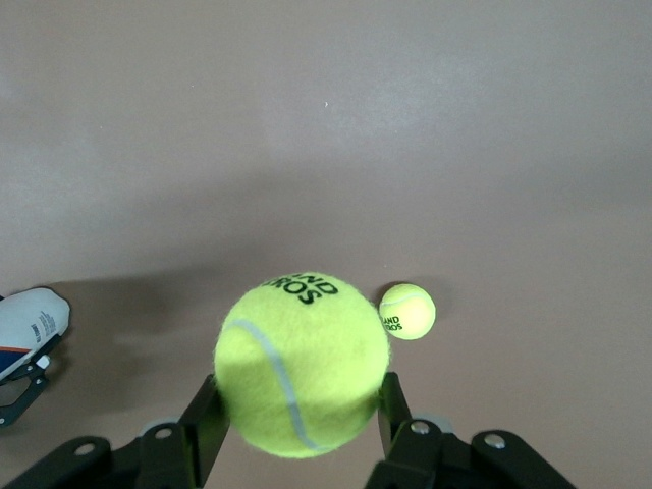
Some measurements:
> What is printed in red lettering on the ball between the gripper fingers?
The lettering is black, not red.
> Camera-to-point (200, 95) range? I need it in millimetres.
447
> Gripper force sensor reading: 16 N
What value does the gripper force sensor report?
The gripper force sensor reports 16 N.
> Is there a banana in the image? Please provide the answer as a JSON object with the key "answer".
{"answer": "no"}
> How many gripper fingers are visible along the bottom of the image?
Two gripper fingers are visible.
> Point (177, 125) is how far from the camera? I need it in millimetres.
455
